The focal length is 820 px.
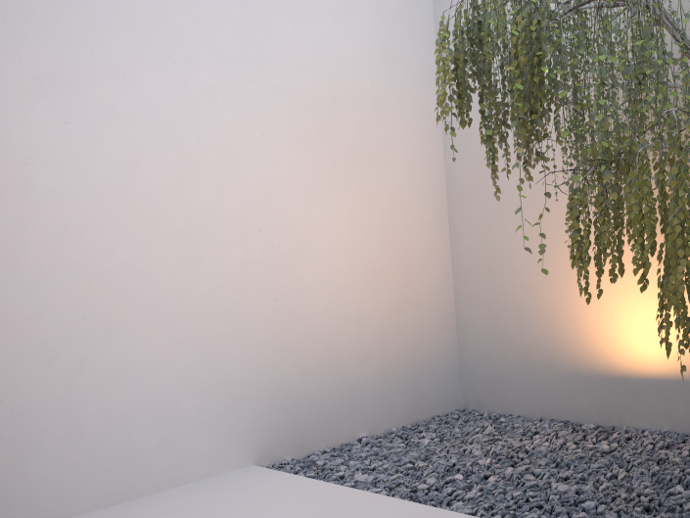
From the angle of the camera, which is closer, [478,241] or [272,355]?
[272,355]

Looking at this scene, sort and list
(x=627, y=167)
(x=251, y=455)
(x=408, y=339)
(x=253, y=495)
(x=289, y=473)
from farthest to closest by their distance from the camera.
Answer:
(x=408, y=339) → (x=251, y=455) → (x=289, y=473) → (x=253, y=495) → (x=627, y=167)

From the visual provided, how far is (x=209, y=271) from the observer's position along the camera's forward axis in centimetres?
444

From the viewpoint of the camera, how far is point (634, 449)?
3.81 metres

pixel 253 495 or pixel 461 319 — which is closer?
pixel 253 495

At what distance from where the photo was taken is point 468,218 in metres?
5.21

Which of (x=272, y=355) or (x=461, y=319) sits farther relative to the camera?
(x=461, y=319)

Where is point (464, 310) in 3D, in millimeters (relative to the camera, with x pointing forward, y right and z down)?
(5293, 768, 335)

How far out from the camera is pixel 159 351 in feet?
14.0

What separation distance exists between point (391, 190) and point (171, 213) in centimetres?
135

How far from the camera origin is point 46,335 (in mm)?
4014

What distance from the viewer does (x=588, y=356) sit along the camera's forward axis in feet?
14.7

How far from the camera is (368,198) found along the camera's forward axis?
5008 millimetres

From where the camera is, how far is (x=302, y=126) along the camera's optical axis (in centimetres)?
478

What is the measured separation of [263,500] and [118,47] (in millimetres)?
2206

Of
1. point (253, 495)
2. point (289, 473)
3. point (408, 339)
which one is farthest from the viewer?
point (408, 339)

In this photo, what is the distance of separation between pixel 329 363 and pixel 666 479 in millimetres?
2110

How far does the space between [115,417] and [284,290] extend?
103cm

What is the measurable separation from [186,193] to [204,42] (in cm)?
77

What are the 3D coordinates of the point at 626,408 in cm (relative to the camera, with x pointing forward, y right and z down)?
(427, 153, 82)

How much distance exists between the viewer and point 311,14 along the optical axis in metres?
4.83

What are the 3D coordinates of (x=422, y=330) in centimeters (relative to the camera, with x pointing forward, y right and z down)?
(520, 49, 45)

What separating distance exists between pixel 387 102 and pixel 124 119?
155 centimetres
